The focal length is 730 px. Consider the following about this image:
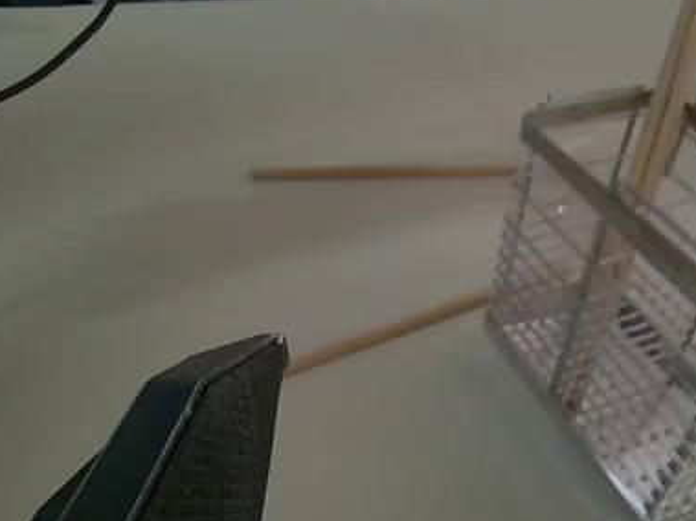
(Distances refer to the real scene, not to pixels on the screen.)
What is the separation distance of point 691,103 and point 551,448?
0.563 feet

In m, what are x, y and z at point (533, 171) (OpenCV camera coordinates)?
(0.082, -0.039, 0.318)

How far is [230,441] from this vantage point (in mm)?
81

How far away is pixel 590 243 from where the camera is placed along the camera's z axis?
0.947 feet

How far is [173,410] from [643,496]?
11.58 inches

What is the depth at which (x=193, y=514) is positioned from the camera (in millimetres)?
69

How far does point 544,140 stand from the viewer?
0.979 feet

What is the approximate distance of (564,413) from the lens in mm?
346

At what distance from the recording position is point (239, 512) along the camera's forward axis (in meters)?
0.08

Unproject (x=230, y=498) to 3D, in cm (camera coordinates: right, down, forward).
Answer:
(-1.3, 2.6, 8.0)

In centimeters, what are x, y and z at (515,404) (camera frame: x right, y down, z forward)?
(8.5, 7.3, 36.1)

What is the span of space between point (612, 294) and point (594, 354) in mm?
38

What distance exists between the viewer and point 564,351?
1.113ft

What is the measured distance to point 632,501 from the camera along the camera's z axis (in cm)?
31.1

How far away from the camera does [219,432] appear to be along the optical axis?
0.08 m

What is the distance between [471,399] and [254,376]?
0.945 ft
